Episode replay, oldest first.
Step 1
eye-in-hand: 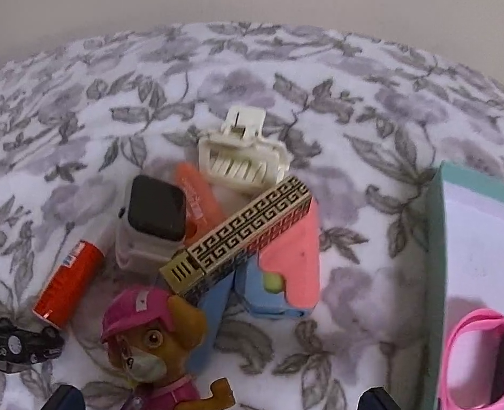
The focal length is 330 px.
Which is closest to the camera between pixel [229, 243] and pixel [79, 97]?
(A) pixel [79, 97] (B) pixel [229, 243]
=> B
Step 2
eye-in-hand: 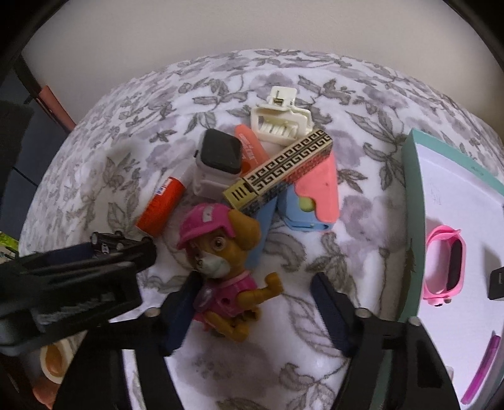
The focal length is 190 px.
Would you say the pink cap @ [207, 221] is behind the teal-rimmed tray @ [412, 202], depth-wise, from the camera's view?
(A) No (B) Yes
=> A
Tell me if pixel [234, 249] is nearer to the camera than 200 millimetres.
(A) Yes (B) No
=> A
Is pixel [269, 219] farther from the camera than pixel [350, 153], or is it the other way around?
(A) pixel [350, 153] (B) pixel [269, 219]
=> A
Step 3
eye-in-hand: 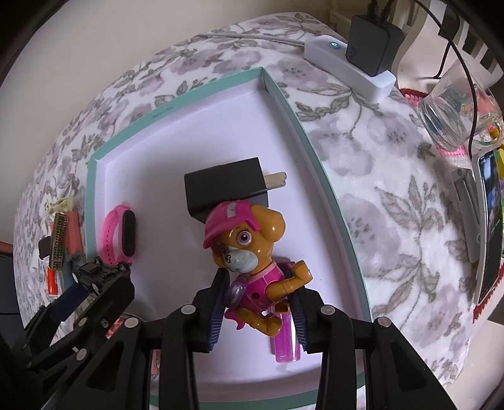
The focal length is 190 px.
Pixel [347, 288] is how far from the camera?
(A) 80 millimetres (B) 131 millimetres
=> B
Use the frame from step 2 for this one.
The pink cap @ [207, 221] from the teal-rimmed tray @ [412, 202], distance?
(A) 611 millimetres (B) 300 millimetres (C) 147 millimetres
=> C
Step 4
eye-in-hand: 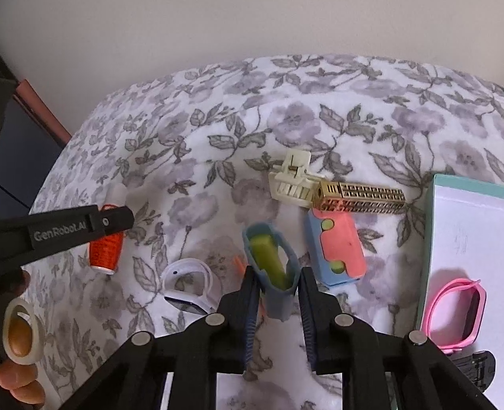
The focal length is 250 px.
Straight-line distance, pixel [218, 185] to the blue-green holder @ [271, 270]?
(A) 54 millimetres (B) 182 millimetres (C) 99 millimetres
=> B
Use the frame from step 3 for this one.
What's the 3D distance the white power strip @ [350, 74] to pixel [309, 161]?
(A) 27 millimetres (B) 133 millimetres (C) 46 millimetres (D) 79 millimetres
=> B
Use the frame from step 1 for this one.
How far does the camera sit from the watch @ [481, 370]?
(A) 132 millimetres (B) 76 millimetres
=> A
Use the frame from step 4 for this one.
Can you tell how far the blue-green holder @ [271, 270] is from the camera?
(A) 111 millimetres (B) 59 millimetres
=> A
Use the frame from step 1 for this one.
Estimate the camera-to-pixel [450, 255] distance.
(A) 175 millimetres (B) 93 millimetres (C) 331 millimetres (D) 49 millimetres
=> A
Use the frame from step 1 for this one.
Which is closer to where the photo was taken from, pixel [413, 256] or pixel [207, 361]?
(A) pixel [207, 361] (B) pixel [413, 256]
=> A
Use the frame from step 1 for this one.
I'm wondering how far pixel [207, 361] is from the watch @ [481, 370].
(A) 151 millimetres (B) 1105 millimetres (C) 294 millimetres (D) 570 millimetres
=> A
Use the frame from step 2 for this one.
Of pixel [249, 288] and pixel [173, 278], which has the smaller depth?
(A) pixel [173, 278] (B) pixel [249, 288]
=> B
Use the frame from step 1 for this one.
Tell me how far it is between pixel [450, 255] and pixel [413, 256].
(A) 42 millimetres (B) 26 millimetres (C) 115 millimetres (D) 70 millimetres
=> B
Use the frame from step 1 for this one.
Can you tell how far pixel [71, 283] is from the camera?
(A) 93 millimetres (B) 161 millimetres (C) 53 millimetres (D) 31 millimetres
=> B
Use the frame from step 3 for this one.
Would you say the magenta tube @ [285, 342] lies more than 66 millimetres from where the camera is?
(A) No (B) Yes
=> B
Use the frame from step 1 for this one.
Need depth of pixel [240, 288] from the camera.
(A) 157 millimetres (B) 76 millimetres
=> A
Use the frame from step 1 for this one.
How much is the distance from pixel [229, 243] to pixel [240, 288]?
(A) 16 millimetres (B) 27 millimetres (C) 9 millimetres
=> B
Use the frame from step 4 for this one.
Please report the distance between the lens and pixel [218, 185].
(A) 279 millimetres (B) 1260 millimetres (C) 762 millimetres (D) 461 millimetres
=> A
